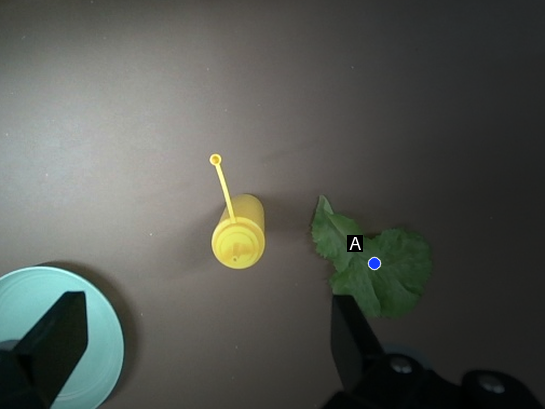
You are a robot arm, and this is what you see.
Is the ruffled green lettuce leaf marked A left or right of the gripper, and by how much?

Right 6.8 inches.

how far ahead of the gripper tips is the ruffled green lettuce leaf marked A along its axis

Approximately 12.4 inches.

